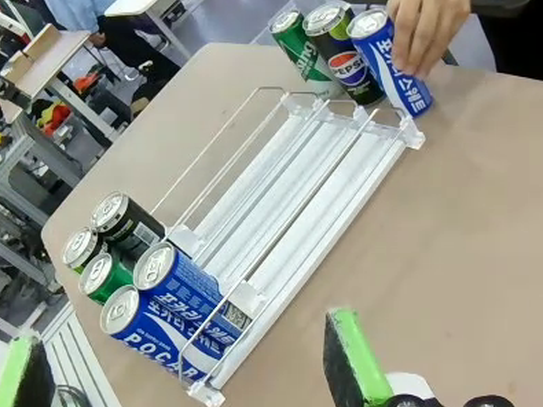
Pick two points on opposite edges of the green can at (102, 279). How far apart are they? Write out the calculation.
True size ≈ 5.0 cm
Opposite edges: (87, 296), (120, 262)
Size in pixels = √((120 − 87)² + (296 − 262)²) = 47 px
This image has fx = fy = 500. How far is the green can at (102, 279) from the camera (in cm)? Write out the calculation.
Depth = focal length × true size ÷ size in pixels = 500 × 5.0 ÷ 47 = 53.2 cm
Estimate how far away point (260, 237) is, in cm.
60.1
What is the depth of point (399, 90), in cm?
53.8
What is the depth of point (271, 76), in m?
0.847
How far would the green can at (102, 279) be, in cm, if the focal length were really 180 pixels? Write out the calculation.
Depth = focal length × true size ÷ size in pixels = 180 × 5.0 ÷ 47 = 19.1 cm
